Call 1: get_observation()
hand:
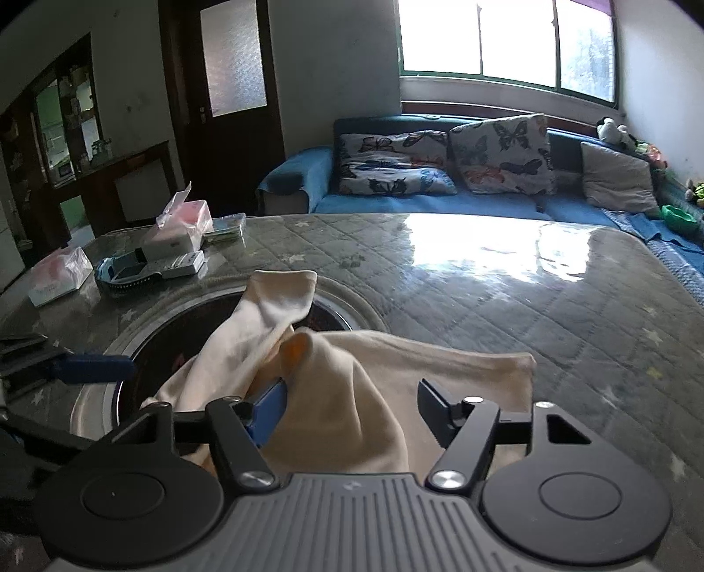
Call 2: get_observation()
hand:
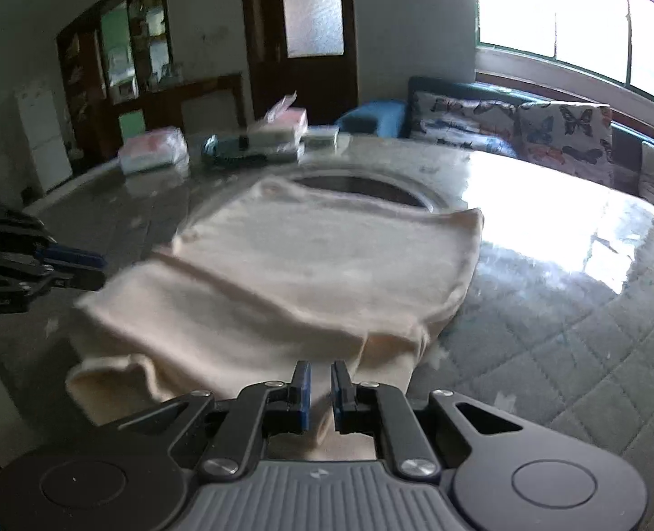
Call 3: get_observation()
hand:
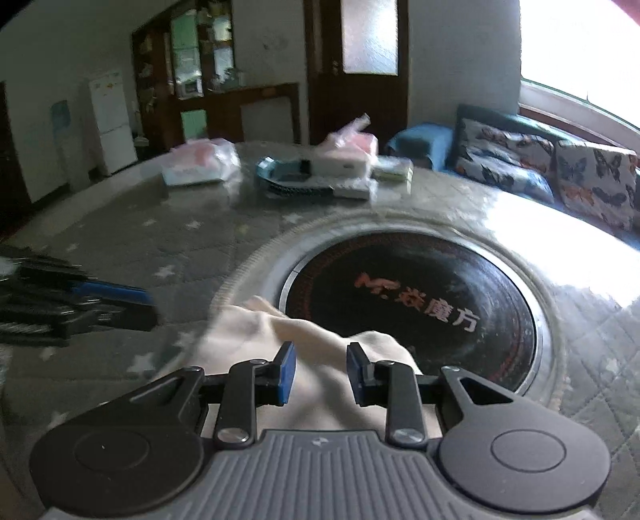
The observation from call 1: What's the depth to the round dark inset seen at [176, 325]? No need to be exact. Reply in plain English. That's 0.3 metres.
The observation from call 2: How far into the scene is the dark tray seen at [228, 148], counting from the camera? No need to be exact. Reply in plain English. About 0.5 metres from the camera.
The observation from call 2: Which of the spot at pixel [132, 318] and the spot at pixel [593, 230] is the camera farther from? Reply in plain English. The spot at pixel [593, 230], I'd say.
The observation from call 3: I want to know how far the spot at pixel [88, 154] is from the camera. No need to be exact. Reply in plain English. Its depth is about 3.0 metres.
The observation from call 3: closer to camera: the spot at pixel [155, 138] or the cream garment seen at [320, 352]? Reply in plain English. Should be the cream garment seen at [320, 352].
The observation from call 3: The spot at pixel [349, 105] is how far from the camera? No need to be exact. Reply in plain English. Looks like 2.2 metres.
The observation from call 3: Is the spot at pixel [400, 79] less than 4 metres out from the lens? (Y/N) Y
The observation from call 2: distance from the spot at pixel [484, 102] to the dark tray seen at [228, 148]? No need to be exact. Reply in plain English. Estimated: 1.7 metres.
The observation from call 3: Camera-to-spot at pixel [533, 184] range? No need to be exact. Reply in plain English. Its depth is about 1.2 metres.
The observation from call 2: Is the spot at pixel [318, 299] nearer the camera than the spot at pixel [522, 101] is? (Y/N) Y
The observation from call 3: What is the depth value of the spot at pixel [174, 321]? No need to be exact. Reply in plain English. It's 0.2 metres away.
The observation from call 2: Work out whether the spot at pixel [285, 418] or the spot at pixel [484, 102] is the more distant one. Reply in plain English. It would be the spot at pixel [484, 102].
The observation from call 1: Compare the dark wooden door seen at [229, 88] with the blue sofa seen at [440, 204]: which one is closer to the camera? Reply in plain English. The blue sofa is closer to the camera.
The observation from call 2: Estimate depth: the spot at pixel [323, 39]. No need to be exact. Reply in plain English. The spot at pixel [323, 39] sits about 2.2 metres away.
